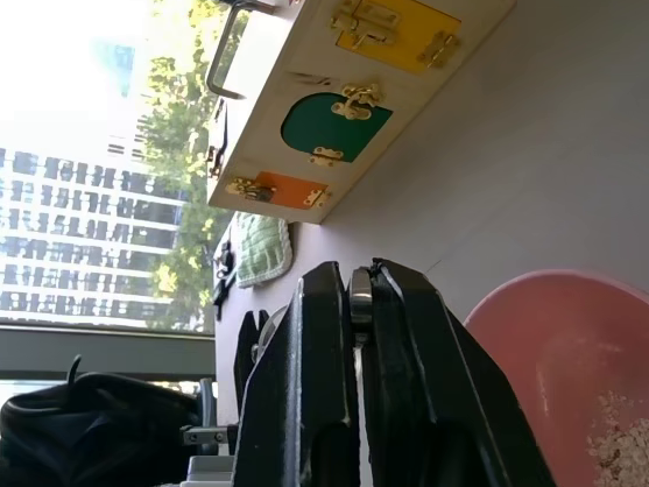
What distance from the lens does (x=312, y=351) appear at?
67 millimetres

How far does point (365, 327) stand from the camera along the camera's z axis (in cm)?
7.7

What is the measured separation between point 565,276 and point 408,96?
19.4 cm

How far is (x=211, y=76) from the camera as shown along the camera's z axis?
383 millimetres

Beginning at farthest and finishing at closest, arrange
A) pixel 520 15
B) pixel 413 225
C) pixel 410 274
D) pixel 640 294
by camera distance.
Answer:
pixel 413 225
pixel 520 15
pixel 640 294
pixel 410 274

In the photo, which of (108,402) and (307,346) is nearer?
(307,346)

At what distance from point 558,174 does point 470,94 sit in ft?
0.307

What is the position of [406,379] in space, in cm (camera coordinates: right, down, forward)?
(1.1, 1.9, 6.5)

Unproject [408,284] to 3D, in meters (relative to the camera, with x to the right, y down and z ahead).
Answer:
(0.014, 0.007, 0.080)

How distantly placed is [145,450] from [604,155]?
2.896 ft

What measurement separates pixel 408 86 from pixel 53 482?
35.23 inches

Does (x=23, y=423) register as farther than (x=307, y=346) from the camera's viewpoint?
Yes

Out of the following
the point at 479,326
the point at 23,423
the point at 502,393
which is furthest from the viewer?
the point at 23,423

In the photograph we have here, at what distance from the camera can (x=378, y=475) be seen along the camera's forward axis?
66 millimetres

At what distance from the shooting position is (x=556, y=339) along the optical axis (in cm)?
22.3

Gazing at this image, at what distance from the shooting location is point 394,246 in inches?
14.62

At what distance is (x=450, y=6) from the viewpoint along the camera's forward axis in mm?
280

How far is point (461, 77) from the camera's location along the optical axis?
32.4 cm

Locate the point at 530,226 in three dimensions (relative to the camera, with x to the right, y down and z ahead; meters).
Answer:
(0.115, -0.009, 0.259)

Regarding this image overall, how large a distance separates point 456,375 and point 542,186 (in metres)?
0.226

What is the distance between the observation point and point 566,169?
0.247m

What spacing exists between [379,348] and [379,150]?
33.8 cm

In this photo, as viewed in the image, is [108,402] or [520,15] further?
[108,402]
